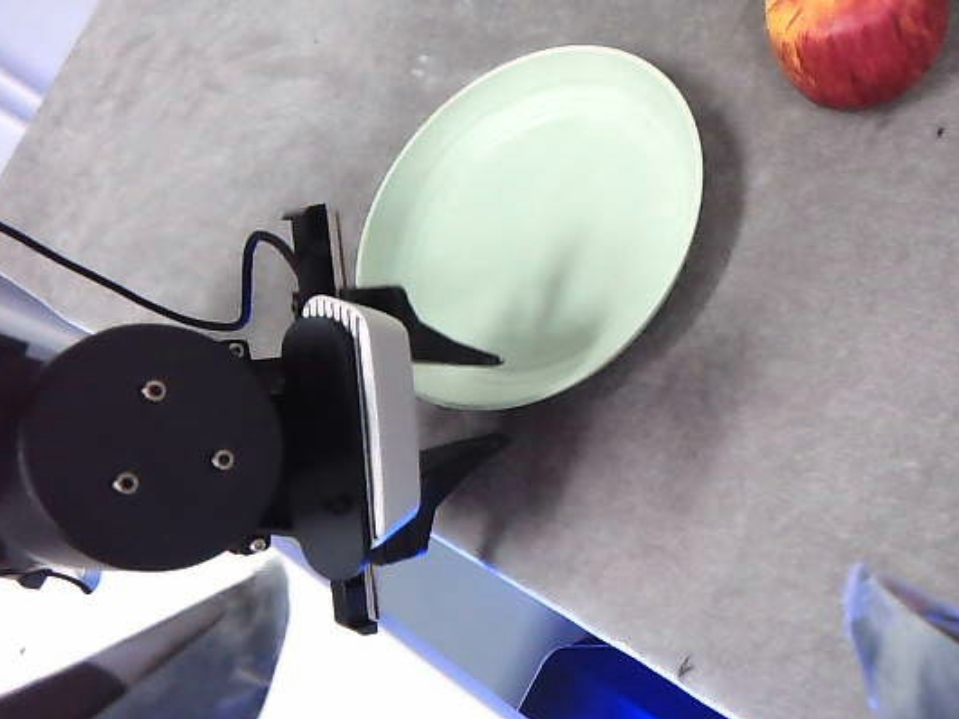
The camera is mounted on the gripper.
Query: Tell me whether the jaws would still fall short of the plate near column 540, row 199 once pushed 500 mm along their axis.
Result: no
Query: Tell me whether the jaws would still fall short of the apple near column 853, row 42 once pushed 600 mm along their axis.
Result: no
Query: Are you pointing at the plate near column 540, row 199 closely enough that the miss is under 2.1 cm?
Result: no
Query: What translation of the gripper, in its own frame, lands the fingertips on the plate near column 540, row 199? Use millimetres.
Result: left by 17 mm, up by 30 mm, forward by 337 mm
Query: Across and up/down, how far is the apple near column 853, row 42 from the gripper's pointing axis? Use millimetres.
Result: right by 109 mm, up by 98 mm
